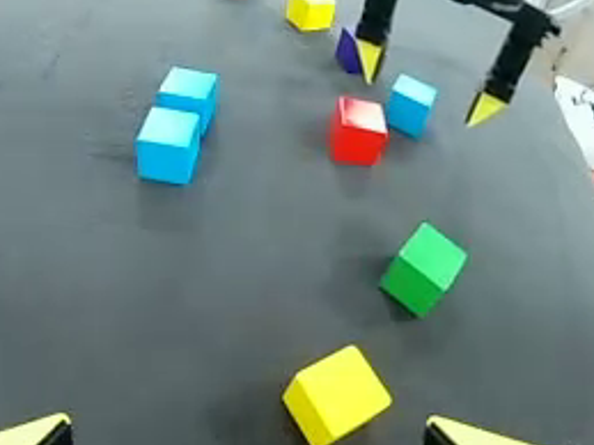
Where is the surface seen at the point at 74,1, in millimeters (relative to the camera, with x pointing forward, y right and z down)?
(393, -207, -217)

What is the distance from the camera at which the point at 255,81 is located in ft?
1.149

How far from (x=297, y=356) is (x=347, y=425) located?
0.052 metres

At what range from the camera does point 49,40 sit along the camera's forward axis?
347 mm

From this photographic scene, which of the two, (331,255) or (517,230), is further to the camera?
(517,230)

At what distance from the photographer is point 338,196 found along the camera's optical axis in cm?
29.1

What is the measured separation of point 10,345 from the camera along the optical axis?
0.625ft

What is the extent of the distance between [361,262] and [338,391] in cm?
9.4

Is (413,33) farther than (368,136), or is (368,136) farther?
(413,33)

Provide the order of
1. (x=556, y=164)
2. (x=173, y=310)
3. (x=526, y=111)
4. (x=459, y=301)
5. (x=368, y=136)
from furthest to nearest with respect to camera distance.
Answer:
(x=526, y=111) > (x=556, y=164) > (x=368, y=136) > (x=459, y=301) > (x=173, y=310)

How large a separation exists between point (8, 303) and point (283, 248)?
14.6 cm

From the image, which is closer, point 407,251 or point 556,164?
point 407,251

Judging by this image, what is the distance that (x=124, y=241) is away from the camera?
0.240 meters

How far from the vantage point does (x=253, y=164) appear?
29.4 cm

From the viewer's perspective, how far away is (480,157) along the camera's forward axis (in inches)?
13.84

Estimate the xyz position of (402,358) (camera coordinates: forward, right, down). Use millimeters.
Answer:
(231, 54, 67)

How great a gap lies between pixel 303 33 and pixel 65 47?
208 millimetres

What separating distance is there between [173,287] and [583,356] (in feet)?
0.810

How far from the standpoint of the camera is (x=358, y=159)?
31.0 centimetres

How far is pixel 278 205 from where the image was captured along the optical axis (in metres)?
0.278

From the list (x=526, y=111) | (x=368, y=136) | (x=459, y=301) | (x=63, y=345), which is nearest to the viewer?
(x=63, y=345)

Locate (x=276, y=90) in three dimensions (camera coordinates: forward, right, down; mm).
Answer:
(347, -14, -97)

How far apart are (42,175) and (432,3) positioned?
1.600 ft
